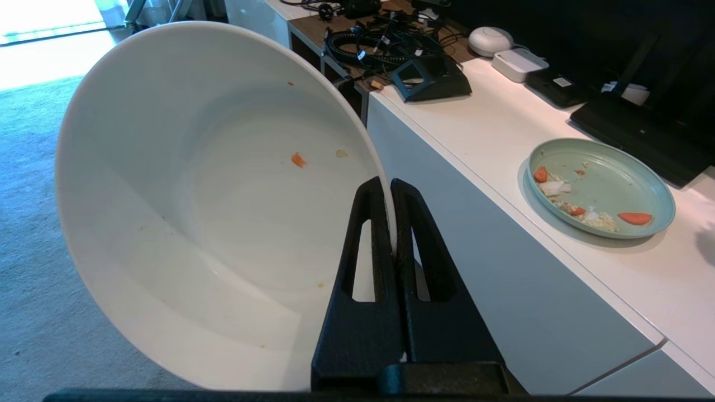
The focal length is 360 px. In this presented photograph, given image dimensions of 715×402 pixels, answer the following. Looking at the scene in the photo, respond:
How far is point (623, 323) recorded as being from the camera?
0.411 m

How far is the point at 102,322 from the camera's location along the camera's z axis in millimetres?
795

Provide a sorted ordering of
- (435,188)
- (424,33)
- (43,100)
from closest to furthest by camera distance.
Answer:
(435,188), (424,33), (43,100)

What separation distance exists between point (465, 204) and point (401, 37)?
1.466 feet

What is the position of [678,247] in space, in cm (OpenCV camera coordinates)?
(42.4, 5.9, 47.3)

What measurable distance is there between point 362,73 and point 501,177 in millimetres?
359

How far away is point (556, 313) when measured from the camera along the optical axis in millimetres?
495

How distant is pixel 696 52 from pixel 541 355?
0.550 m

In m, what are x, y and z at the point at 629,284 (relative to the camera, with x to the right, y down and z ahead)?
(0.330, 0.100, 0.434)

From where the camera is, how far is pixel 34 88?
4.575ft

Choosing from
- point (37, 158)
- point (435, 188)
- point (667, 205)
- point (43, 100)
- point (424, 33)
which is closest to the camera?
point (667, 205)

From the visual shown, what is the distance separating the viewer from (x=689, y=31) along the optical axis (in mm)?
580

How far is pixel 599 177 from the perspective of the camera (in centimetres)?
55.5

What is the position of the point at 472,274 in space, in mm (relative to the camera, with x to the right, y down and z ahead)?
(203, 129, 639)

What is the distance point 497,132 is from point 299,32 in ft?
1.808

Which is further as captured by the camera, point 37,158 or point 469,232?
point 37,158

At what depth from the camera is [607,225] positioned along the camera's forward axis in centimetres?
47.4

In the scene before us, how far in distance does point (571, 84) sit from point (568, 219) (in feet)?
1.239

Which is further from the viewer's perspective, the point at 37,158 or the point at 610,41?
the point at 37,158

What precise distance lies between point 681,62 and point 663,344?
1.604 ft

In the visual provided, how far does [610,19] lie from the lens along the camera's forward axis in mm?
674

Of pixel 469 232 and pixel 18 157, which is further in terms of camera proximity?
pixel 18 157

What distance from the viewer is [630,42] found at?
658 mm
